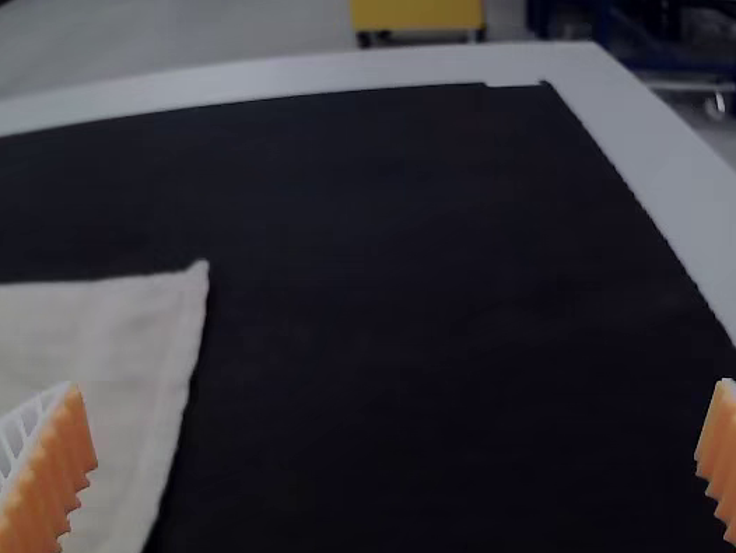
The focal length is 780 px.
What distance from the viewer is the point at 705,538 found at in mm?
297

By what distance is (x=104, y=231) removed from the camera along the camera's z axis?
2.022ft

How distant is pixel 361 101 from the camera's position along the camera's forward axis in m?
0.86

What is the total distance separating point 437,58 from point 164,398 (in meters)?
0.76

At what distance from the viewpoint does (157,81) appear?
41.82 inches

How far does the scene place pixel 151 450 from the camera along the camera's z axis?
15.04 inches

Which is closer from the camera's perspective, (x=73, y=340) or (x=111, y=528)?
(x=111, y=528)

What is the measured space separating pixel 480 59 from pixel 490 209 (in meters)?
0.49

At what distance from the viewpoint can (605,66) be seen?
974 mm

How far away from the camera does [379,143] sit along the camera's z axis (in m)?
0.73

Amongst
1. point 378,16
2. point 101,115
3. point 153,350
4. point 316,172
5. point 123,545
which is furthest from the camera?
point 378,16

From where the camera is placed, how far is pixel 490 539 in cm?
31.6

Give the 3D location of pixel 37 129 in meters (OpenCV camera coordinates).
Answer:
(-0.435, -0.194, 0.908)

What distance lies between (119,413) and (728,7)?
4.30m

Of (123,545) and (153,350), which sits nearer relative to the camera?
(123,545)

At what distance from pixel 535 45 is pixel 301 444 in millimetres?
873

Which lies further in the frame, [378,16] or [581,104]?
[378,16]

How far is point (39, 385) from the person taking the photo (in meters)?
0.43

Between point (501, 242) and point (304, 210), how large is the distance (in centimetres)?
16.5

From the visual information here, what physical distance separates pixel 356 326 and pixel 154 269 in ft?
0.57

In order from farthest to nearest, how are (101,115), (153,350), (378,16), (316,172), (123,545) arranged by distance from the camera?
1. (378,16)
2. (101,115)
3. (316,172)
4. (153,350)
5. (123,545)

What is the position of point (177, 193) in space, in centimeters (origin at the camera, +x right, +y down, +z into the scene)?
(-17.1, -7.4, 66.9)

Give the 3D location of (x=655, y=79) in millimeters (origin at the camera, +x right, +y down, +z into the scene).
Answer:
(1277, -887, 3136)
